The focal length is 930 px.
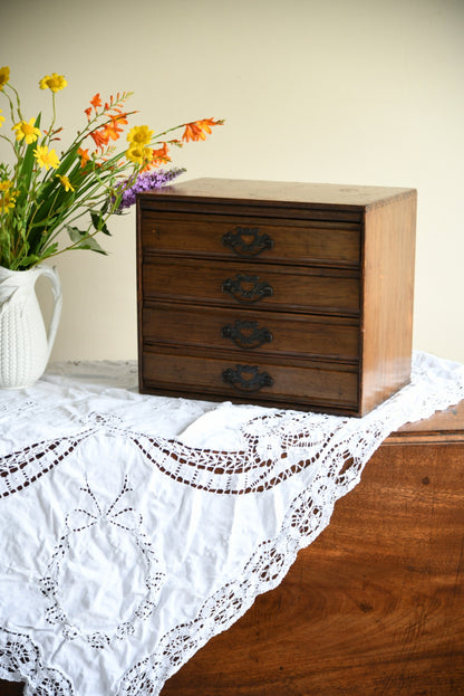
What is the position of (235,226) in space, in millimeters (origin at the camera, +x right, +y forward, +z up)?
(6, 1396, 182)

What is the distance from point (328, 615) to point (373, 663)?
0.10 meters

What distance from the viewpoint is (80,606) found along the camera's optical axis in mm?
1289

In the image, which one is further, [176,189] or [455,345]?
[455,345]

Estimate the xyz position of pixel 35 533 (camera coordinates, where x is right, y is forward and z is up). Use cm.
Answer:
(-28, 132, -26)

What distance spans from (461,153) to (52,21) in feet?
3.05

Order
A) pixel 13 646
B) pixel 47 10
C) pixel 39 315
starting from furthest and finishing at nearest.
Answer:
pixel 47 10 → pixel 39 315 → pixel 13 646

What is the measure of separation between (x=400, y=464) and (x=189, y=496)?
308 millimetres

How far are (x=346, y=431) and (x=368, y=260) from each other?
246 mm

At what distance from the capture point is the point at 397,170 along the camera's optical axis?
81.0 inches

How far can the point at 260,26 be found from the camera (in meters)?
2.00

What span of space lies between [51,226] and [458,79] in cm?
102

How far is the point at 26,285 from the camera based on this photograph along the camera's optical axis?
4.91ft

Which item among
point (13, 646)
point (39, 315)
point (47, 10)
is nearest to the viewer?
point (13, 646)

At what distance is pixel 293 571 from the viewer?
53.4 inches

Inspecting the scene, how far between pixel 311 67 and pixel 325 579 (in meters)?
1.15

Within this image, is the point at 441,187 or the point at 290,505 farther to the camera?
the point at 441,187

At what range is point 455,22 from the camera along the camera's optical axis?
78.6 inches

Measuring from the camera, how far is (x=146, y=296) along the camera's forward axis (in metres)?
1.48

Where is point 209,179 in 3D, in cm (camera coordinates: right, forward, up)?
(-4, 164, 30)

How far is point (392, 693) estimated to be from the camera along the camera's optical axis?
4.55 feet

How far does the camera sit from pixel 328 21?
200 centimetres

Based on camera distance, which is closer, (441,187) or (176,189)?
(176,189)
